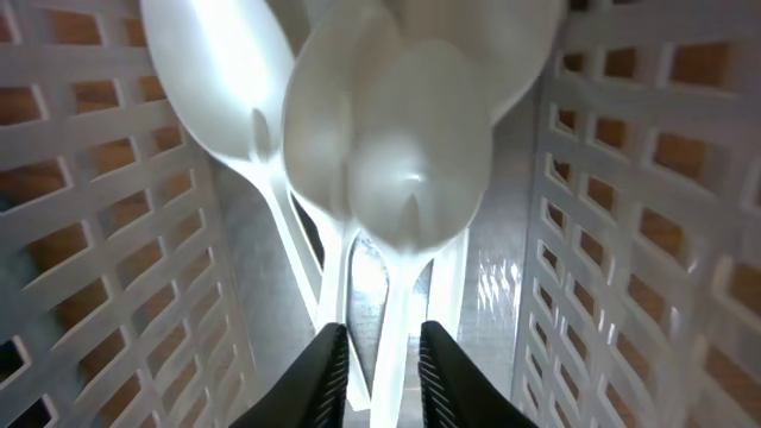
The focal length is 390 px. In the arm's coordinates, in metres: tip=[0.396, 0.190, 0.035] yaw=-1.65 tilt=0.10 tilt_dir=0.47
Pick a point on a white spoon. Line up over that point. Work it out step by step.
White spoon: pixel (410, 168)
Where the gripper would land: (384, 269)
Error right in the image ≈ 0.008 m
Error up in the image ≈ 0.044 m
Image right, in the arm's axes = (cos(yaw), sin(yaw)) = (cos(-1.65), sin(-1.65)) = (-0.079, -0.997)
Image up, in the arm's axes = (-sin(yaw), cos(yaw)) = (0.997, -0.079)
Move = error right · image right + error up · image up = 0.008 · (-0.079, -0.997) + 0.044 · (0.997, -0.079) = (0.043, -0.011) m
New position = tip + move = (0.396, 0.190) + (0.043, -0.011) = (0.439, 0.179) m
Length of the move = √(0.043² + (-0.011)²) = 0.044 m
Already lined up (within 0.02 m)? 0.044 ≥ 0.02, so no
